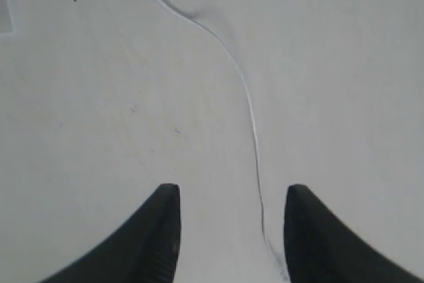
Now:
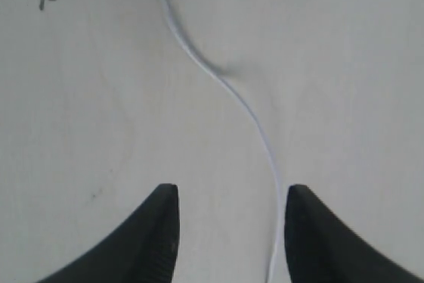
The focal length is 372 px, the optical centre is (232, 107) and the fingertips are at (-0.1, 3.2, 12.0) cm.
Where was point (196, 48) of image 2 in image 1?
[171, 3]
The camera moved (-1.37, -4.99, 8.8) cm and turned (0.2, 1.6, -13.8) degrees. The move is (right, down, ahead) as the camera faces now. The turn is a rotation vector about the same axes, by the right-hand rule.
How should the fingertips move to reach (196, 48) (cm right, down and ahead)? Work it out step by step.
In image 1: (171, 3)
Lens distortion: small
Corrected for the turn = (171, 3) rotated by (-0.2, -1.6, 13.8) degrees = (187, -9)
Disparity in y = -9 − 48 = -57 px
Pixels from centre = -9 − 107 = -116 px
Depth = (focal length × move down − pixels from centre × move ahead) / disparity = (372 × (-4.99) − (-116) × 8.8) / (-57) = (-1856.28 − (-1020.8)) / (-57) = -835.48 / (-57) = 14.7 cm
Right of the camera = (x − centre x) × depth / focal length = (196 − 232) × 14.7 / 372 = -1.4 cm
Down from the camera = (y − centre y) × depth / focal length = (48 − 107) × 14.7 / 372 = -2.3 cm
Offset = (right, down, depth) − fingertips = (-1.4, -2.3, 14.7) − (-0.1, 3.2, 12.0) = (-1.3, -5.5, 2.7) cm
Between the fingers? no
